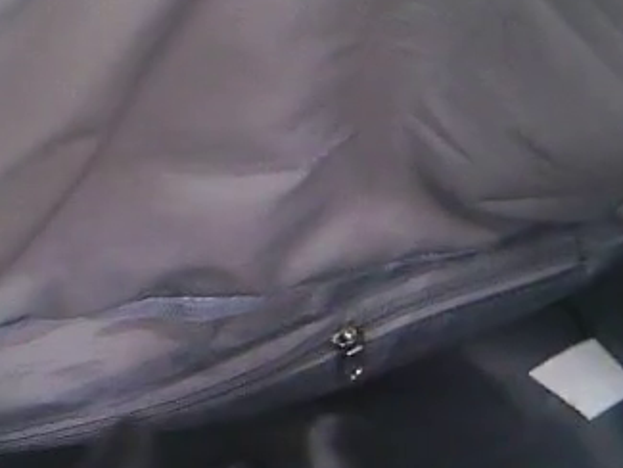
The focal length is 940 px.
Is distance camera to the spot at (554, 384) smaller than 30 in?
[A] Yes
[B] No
[A]
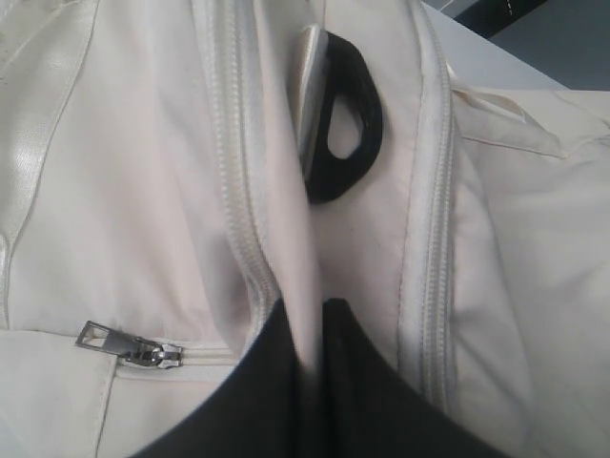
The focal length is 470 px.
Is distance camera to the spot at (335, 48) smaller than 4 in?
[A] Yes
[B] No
[B]
